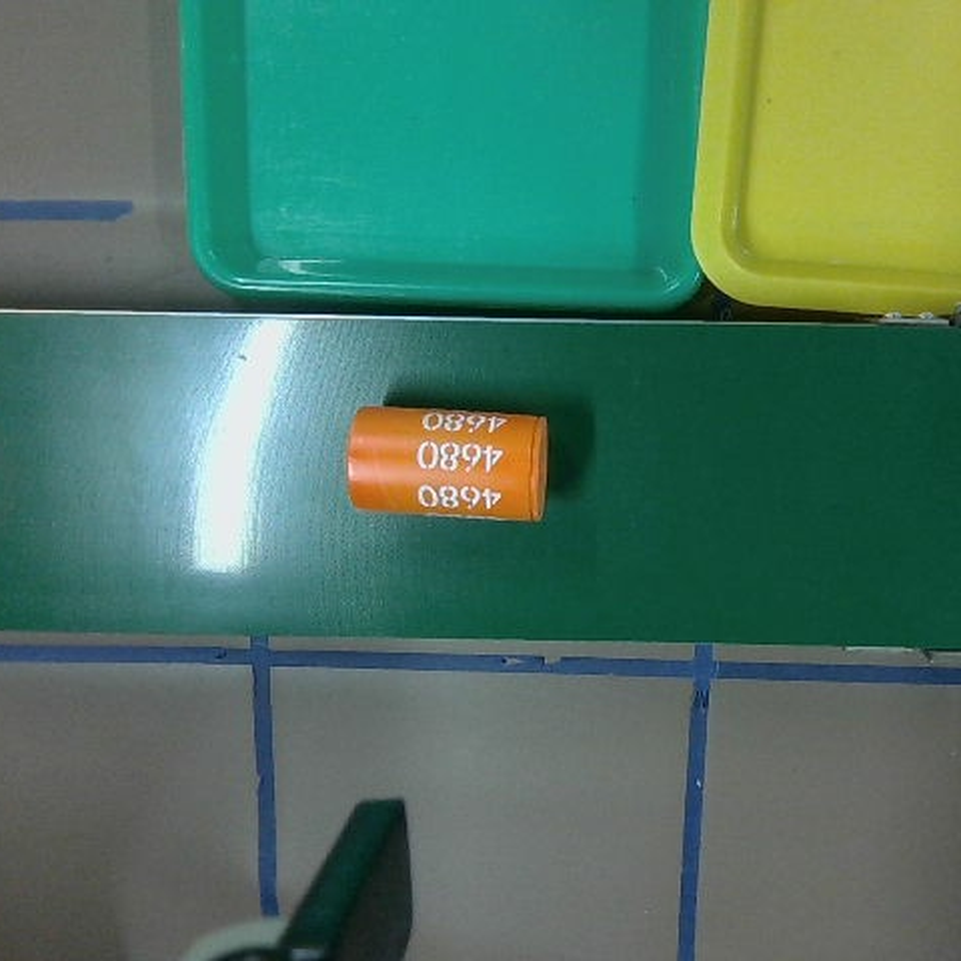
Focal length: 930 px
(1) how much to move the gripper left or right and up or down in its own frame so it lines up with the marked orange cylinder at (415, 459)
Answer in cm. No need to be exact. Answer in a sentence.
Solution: To center the marked orange cylinder at (415, 459) on the tool axis, the gripper moves 10 cm to the left and 4 cm up.
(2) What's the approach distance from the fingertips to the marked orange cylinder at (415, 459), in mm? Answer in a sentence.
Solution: Moving straight along its axis, the tool tip reaches the level of the marked orange cylinder at (415, 459) after 237 mm.
